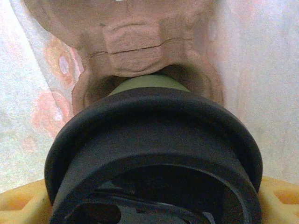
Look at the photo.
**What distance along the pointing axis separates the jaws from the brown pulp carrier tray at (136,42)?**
around 65 mm

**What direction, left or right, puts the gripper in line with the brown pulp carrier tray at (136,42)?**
left

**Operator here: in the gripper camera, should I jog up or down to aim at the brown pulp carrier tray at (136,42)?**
up

